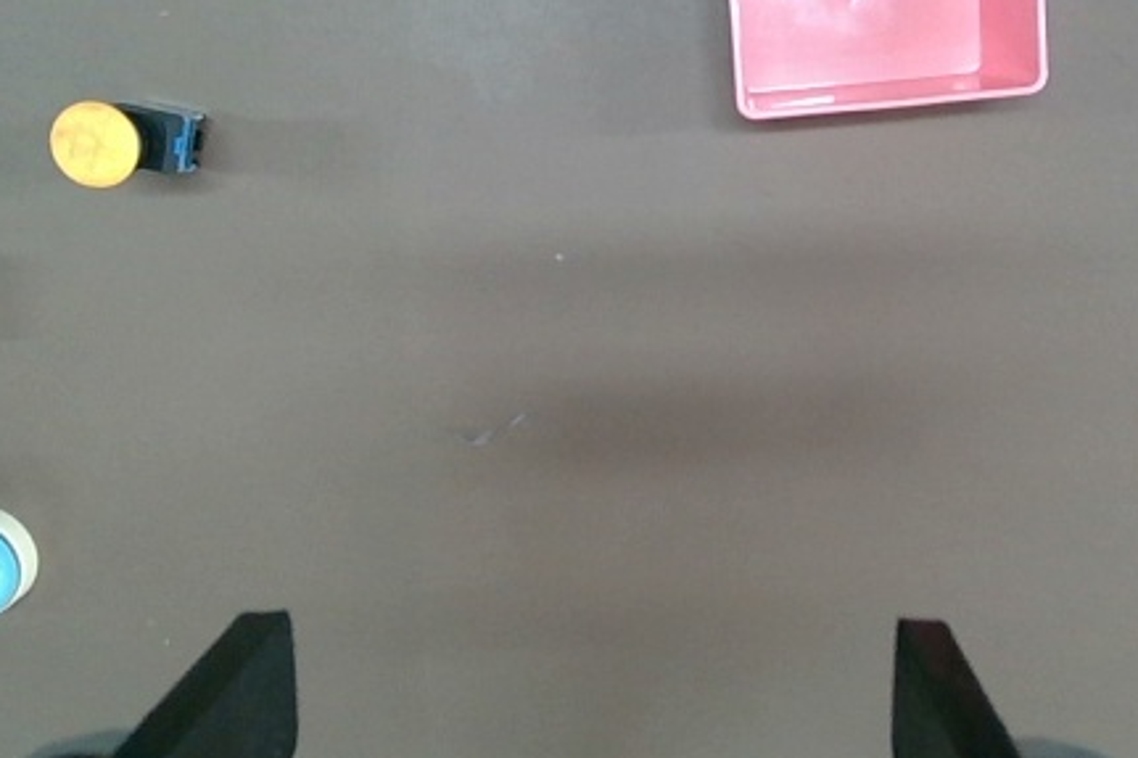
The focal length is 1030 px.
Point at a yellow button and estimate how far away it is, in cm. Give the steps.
Pixel: (93, 136)
Edge pixels: (51, 143), (141, 143)
Size in pixels = 141 - 51 = 90 px
Actual size ≈ 4.0 cm
Depth = focal length · actual size / size in pixels = 1030 · 4.0 / 90 = 45.8 cm
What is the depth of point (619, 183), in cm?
54.6
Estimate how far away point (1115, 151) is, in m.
0.550
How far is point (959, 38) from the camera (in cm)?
53.6
